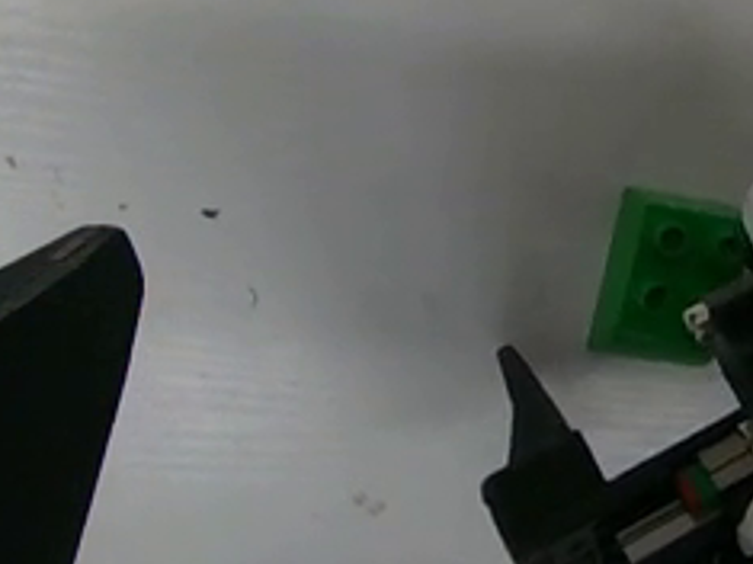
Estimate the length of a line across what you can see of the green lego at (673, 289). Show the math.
Actual size ≈ 4.5 cm
Edges: (657, 362), (694, 199)
Size in the image = √((694 - 657)² + (362 - 199)²) = 167 px
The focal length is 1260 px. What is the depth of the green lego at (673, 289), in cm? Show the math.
Distance = focal length × actual size / size in the image = 1260 × 4.5 / 167 = 34.0 cm
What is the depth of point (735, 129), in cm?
34.5
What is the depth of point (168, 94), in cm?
31.2
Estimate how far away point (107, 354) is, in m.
0.140
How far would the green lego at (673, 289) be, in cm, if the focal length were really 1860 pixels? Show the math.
Distance = focal length × actual size / size in the image = 1860 × 4.5 / 167 = 50.1 cm
